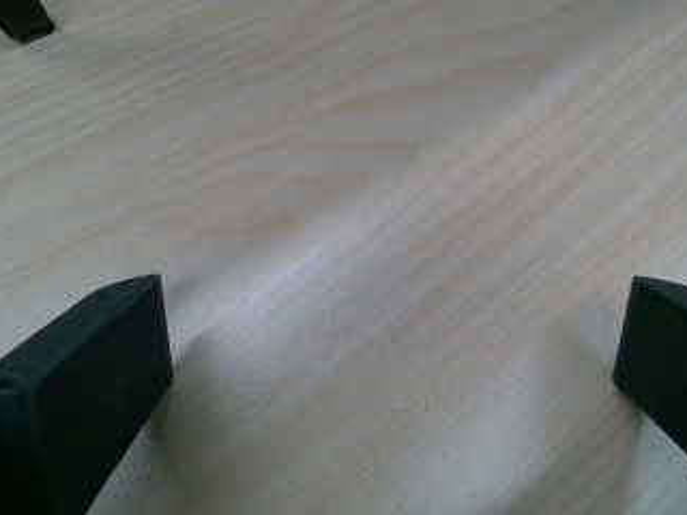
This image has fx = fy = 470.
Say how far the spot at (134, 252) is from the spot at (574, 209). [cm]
14.2 centimetres
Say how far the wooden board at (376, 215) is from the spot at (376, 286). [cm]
2.5 centimetres
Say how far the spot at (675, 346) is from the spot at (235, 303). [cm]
10.7 centimetres
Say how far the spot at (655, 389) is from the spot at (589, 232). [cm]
6.9 centimetres
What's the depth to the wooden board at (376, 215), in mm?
151 millimetres
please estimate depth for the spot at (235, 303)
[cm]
13.7 centimetres
